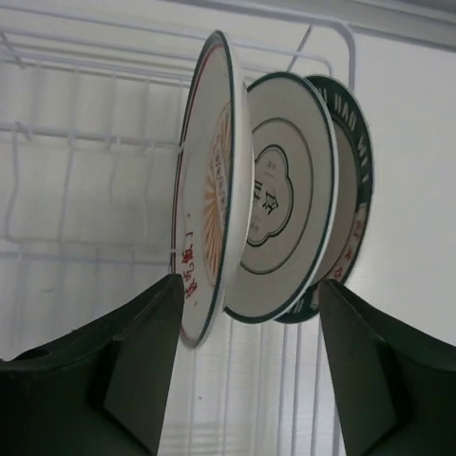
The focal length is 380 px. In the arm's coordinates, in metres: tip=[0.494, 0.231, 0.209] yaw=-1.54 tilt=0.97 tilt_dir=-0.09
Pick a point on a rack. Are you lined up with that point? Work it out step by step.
Rack: pixel (65, 99)
Going straight down, the gripper lands at: (212, 278)
Offset right in the image: about -0.137 m
Offset up in the image: about 0.166 m
Image right, in the arm's axes = (cos(yaw), sin(yaw)) = (cos(-1.54), sin(-1.54)) = (0.031, -1.000)
Image up, in the arm's axes = (-sin(yaw), cos(yaw)) = (1.000, 0.031)
Move = offset right * image right + offset up * image up = -0.137 * (0.031, -1.000) + 0.166 * (1.000, 0.031) = (0.162, 0.142) m
Goal = tip + move = (0.494, 0.231) + (0.162, 0.142) = (0.656, 0.373) m
Length of the move = sqrt(0.162^2 + 0.142^2) = 0.215 m
Lined up (within 0.02 m)? 0.215 >= 0.02, so no
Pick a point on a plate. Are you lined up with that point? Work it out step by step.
Plate: pixel (293, 133)
Going straight down, the gripper lands at: (212, 278)
Offset right in the image: about 0.043 m
Offset up in the image: about 0.095 m
Image right, in the arm's axes = (cos(yaw), sin(yaw)) = (cos(-1.54), sin(-1.54)) = (0.031, -1.000)
Image up, in the arm's axes = (-sin(yaw), cos(yaw)) = (1.000, 0.031)
Move = offset right * image right + offset up * image up = 0.043 * (0.031, -1.000) + 0.095 * (1.000, 0.031) = (0.096, -0.040) m
Goal = tip + move = (0.494, 0.231) + (0.096, -0.040) = (0.590, 0.191) m
Length of the move = sqrt(0.096^2 + (-0.040)^2) = 0.104 m
Lined up (within 0.02 m)? 0.104 >= 0.02, so no
